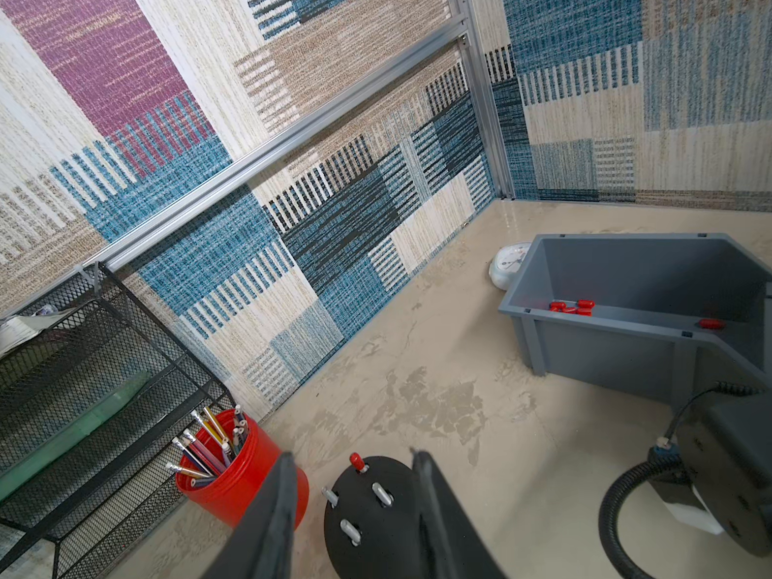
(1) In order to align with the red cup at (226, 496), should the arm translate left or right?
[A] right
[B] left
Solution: B
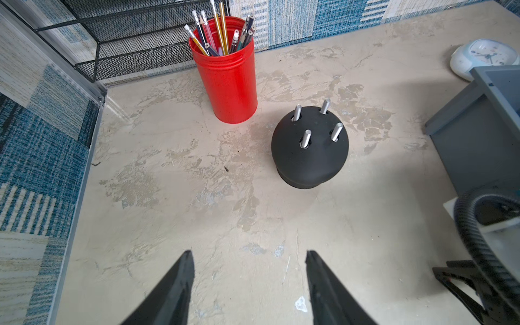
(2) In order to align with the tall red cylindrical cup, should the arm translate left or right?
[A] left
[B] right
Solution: A
